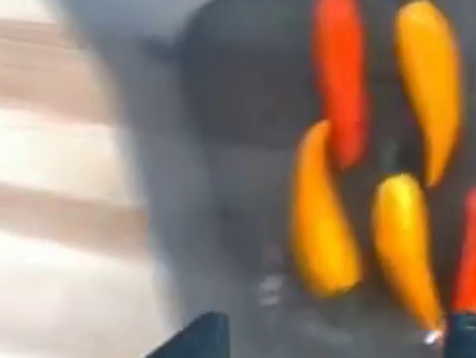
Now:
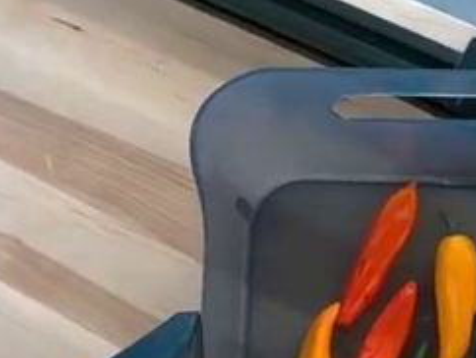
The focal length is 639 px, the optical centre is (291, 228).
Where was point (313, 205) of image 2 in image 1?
[243, 23]
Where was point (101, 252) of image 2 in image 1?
[28, 154]
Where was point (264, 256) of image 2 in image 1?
[207, 99]
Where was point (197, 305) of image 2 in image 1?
[153, 177]
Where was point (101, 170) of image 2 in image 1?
out of view
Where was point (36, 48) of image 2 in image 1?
out of view
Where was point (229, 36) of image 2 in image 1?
out of view
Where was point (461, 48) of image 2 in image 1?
out of view
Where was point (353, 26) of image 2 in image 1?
out of view
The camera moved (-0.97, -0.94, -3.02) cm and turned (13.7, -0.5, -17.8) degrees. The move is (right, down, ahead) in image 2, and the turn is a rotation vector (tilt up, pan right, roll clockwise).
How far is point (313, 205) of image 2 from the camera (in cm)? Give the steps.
In image 1: (243, 23)
Lens distortion: small
Without the rotation = (243, 23) rotated by (-13.7, 0.5, 17.8) degrees = (290, 176)
Parallax in y = 176 − 205 = -29 px
Pixels from centre = 176 − 228 = -52 px
Depth = (focal length × move down − pixels from centre × move ahead) ÷ parallax = (639 × (-0.94) − (-52) × (-3.02)) ÷ (-29) = (-600.66 − 157.04) ÷ (-29) = -757.7 ÷ (-29) = 26.1 cm
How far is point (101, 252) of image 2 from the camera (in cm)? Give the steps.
In image 1: (28, 154)
Lens distortion: small
Without the rotation = (28, 154) rotated by (-13.7, 0.5, 17.8) degrees = (49, 230)
Parallax in x = 49 − 101 = -52 px
Pixels from centre = 49 − 291 = -242 px
Depth = (focal length × move right − pixels from centre × move ahead) ÷ parallax = (639 × (-0.97) − (-242) × (-3.02)) ÷ (-52) = (-619.83 − 730.84) ÷ (-52) = -1350.67 ÷ (-52) = 26.0 cm
